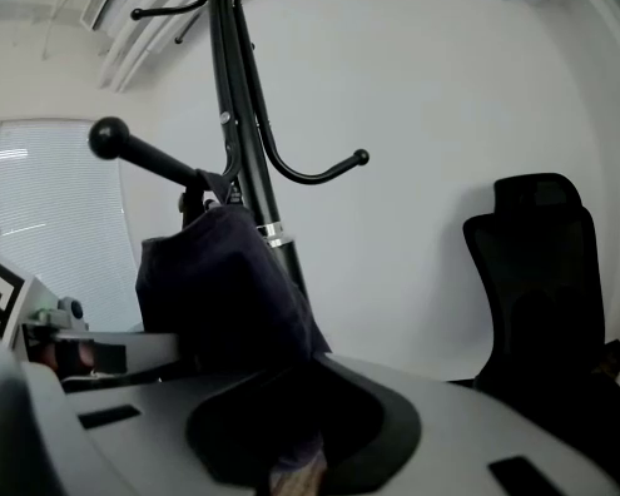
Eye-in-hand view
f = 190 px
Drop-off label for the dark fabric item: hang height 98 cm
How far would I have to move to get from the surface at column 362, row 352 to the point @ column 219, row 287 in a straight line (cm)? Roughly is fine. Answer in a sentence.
A straight line from the surface at column 362, row 352 to the point @ column 219, row 287 would be 99 cm long.
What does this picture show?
A gripper reaches toward a dark fabric item hanging on a black coat rack, with a black office chair off to the right.
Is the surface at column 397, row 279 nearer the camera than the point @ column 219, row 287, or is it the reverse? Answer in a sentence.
Between the surface at column 397, row 279 and the point @ column 219, row 287, the one more in the foreground is the point @ column 219, row 287.
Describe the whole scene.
A black coat rack with curved, ball-tipped hooks stands in a room with pale walls, and a dark fabric item hangs from it. A black mesh office chair with a headrest is on the right, and a window with closed blinds is on the left. Grey and black parts of the gripper fill the bottom of the view.
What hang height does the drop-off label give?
98 cm
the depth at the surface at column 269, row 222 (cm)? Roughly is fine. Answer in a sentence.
The distance from the camera to the surface at column 269, row 222 is 18 cm.
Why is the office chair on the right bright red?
It isn't red; it's black.
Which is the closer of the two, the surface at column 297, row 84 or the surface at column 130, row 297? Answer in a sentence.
Of the two, the surface at column 297, row 84 and the surface at column 130, row 297, the one nearest the camera is the surface at column 297, row 84.
